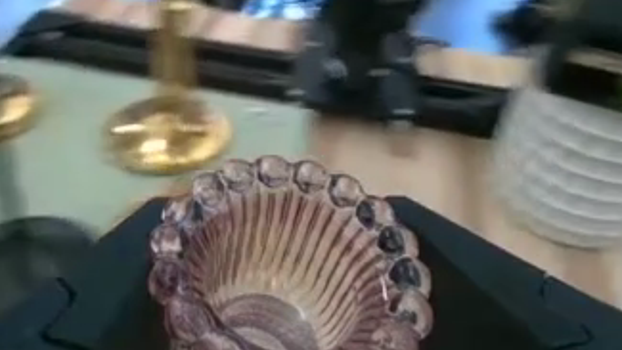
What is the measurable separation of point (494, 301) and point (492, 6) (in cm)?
310.1

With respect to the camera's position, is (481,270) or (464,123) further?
(464,123)

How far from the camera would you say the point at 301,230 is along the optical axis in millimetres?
95

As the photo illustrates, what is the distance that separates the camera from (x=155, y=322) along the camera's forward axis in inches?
3.31

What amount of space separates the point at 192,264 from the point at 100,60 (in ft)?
2.067

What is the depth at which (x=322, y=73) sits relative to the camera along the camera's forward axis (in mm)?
626

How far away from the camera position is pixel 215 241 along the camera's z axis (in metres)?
0.091

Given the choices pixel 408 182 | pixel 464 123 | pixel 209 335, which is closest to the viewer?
pixel 209 335

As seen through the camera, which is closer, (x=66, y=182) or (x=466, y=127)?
(x=66, y=182)

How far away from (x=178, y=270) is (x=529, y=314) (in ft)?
0.140

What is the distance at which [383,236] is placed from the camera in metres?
0.092

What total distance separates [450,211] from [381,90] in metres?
0.153

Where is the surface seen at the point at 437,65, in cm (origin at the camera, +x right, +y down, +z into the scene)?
(14.5, -12.8, 74.1)

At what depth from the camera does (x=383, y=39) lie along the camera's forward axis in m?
0.609

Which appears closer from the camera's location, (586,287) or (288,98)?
(586,287)

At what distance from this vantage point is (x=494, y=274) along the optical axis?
0.081m

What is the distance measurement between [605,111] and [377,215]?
0.427m

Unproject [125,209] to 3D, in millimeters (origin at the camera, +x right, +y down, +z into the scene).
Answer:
(-89, 17, 290)

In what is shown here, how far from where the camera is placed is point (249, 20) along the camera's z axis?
78.6 cm

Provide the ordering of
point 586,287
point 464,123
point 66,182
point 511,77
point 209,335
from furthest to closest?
point 511,77, point 464,123, point 586,287, point 66,182, point 209,335

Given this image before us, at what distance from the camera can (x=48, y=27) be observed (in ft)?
2.232

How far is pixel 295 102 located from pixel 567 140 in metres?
0.263

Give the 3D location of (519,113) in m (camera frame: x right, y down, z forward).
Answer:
(0.167, -0.051, 0.529)
